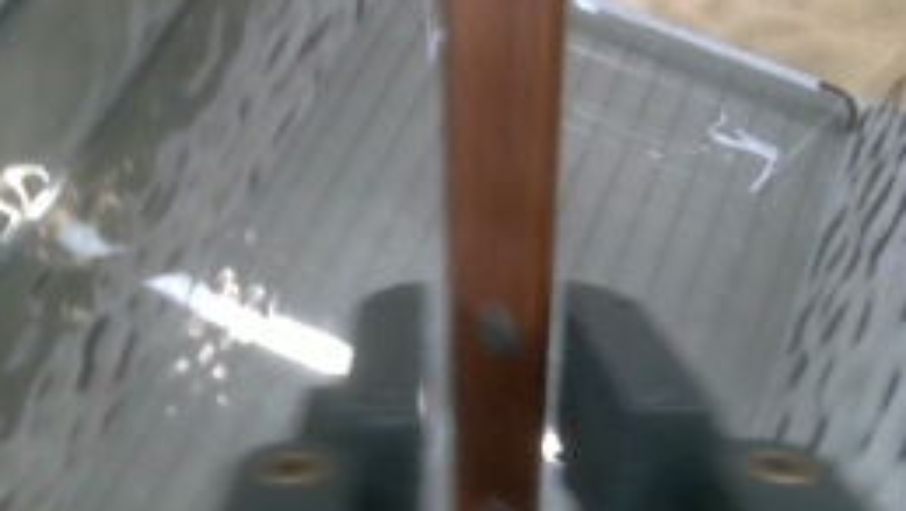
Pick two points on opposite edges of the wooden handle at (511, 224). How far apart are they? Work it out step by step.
True size ≈ 1.0 cm
Endpoints: (449, 224), (550, 224)
Apparent size = 550 − 449 = 101 px
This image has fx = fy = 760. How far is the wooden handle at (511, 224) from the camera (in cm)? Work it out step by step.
Depth = focal length × true size ÷ apparent size = 760 × 1.0 ÷ 101 = 7.5 cm
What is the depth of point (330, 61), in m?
0.23
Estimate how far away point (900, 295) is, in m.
0.15
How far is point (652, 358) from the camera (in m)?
0.08
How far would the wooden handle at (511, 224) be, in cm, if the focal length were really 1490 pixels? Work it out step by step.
Depth = focal length × true size ÷ apparent size = 1490 × 1.0 ÷ 101 = 14.8 cm
